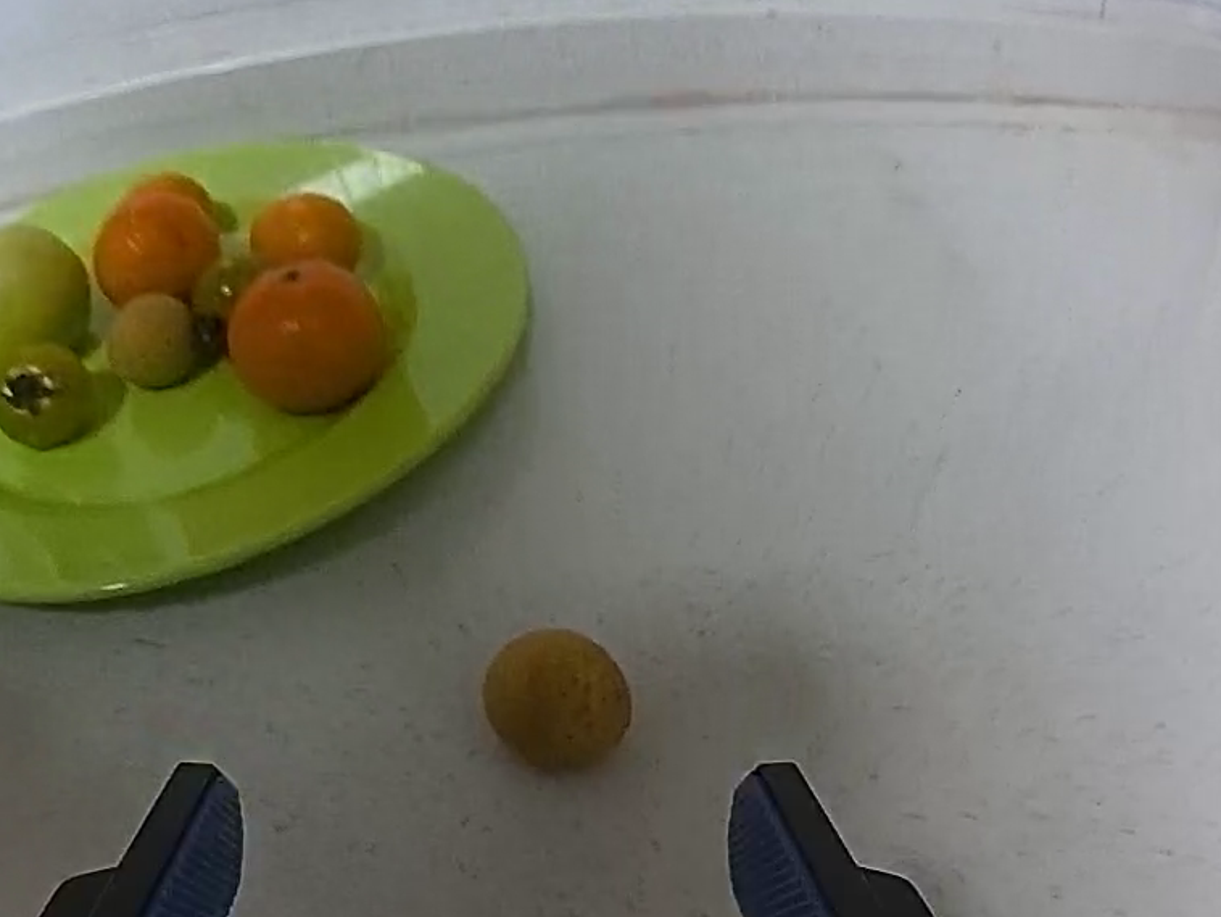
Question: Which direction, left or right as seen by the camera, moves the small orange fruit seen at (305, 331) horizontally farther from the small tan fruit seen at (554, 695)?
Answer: left

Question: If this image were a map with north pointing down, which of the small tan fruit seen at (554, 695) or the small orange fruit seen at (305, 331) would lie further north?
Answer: the small tan fruit

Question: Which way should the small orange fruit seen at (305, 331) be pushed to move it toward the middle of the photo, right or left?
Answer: right

